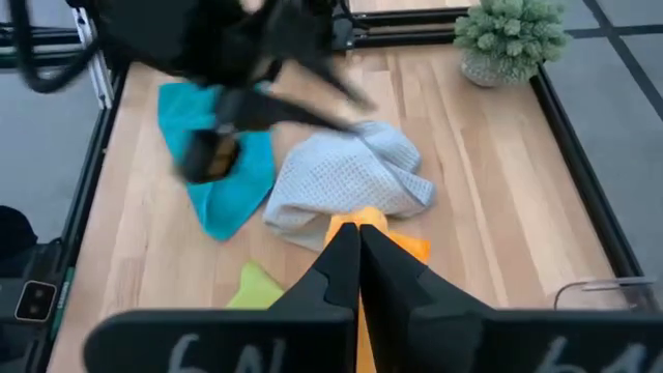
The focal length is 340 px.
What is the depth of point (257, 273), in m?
0.441
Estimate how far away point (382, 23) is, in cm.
63.2
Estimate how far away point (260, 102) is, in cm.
20.8
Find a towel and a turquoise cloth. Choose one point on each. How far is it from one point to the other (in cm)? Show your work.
Towel: pixel (346, 172), depth ~ 45.3 cm
Turquoise cloth: pixel (226, 200), depth ~ 48.3 cm
Gap across the image ~ 17.6 cm
Depth gap = 48.3 - 45.3 = 3.0 cm
Straight-line distance = sqrt(gap across the image**2 + depth gap**2) = sqrt(17.6**2 + 3.0**2) = 17.9 cm
